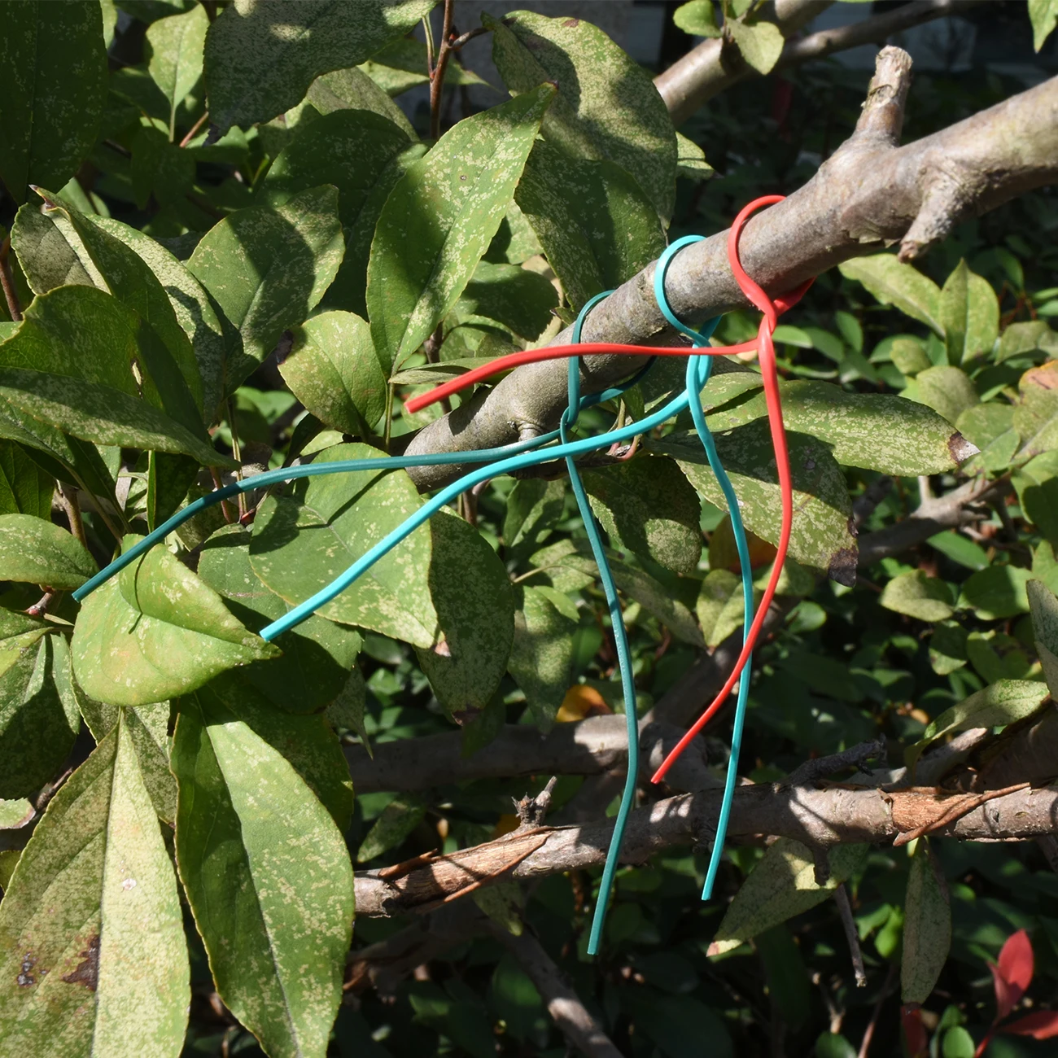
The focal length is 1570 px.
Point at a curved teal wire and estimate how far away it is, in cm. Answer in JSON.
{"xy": [617, 634], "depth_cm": 38.5}
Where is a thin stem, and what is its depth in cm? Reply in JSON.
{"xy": [236, 454], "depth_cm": 44.7}
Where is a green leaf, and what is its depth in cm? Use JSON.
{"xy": [445, 222], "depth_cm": 42.5}
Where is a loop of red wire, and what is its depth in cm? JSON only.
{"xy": [684, 351], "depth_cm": 34.5}
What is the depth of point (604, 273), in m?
0.43
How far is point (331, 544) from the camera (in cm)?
36.6
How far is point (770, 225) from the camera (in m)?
0.32
